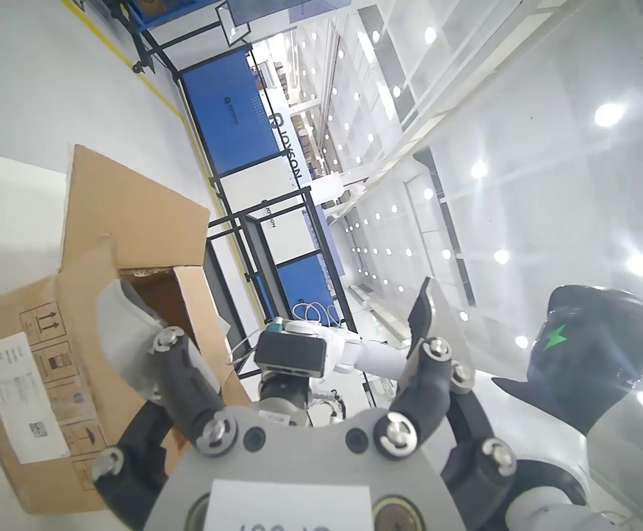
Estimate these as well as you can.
How far is the spot at (x=205, y=340) from me, looking through this camera (feet)? Just the number.
=> 1.4
What's the distance to the spot at (x=418, y=205) from the camera position (feet)? Just the number.
=> 17.9
How far is the spot at (x=475, y=104) from where the picture was taken (feet)? Just the number.
=> 12.9
How far back from the lens is the spot at (x=337, y=99) (feet)? Just the number.
=> 17.7
Need to know the nearer one: the spot at (x=131, y=80) or the spot at (x=394, y=126).
=> spot at (x=131, y=80)
